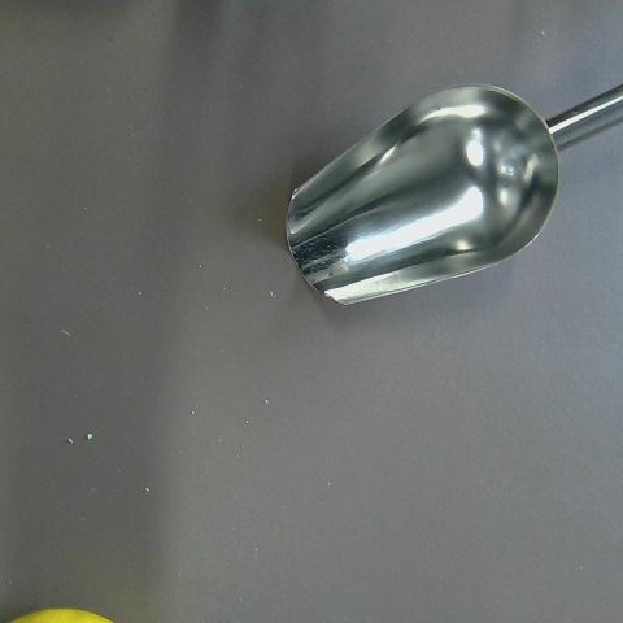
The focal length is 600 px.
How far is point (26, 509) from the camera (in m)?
0.341
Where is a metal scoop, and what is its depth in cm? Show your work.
Pixel: (445, 191)
Endpoints: (467, 86), (539, 229)
Span in pixels = √((539 − 467)² + (229 − 86)²) = 160 px
Real span ≈ 8.8 cm
Depth = focal length × real span / span in pixels = 600 × 8.8 / 160 = 33.0 cm
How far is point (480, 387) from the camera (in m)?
0.362
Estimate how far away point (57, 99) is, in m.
0.339
